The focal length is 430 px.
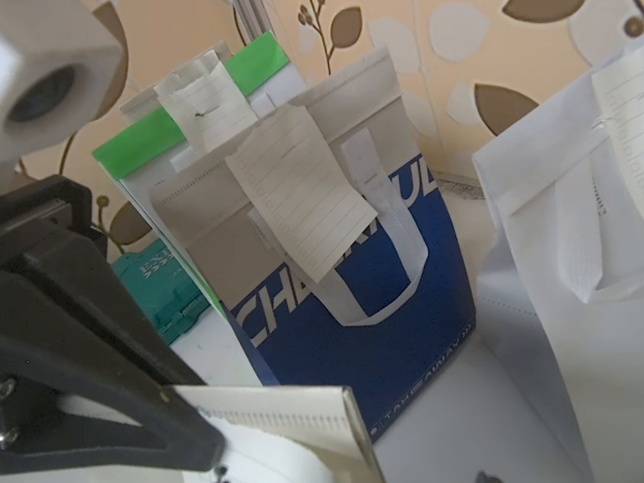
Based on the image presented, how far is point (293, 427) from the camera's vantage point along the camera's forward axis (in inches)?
4.91

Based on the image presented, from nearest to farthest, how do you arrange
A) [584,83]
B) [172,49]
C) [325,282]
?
1. [584,83]
2. [325,282]
3. [172,49]

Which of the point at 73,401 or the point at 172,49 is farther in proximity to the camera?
the point at 172,49

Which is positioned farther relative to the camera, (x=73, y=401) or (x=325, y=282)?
(x=325, y=282)

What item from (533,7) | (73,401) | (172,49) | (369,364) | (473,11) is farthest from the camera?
(172,49)

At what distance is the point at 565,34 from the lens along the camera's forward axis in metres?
0.414

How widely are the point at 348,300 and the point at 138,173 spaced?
20.7cm

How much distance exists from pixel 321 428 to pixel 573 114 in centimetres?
21.3

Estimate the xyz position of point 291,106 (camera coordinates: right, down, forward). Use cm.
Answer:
(-1.9, -8.2, 28.9)

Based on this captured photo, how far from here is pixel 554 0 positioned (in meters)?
0.405

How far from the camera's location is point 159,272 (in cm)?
62.7

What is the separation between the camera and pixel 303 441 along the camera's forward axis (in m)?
0.125

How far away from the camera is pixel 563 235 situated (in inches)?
9.16

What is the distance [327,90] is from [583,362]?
227 mm

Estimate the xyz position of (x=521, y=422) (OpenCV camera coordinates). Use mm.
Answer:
(168, 141, 343)

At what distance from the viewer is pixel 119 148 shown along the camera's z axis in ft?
1.219

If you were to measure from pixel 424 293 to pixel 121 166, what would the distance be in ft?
0.898

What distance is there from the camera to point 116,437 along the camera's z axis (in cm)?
14.6

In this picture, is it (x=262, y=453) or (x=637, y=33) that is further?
(x=637, y=33)

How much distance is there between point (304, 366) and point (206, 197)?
13.4 centimetres

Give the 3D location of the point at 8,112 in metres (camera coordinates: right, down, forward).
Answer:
(-0.067, -0.026, 0.098)

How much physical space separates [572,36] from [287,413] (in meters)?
0.448

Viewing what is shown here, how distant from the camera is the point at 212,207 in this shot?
266mm
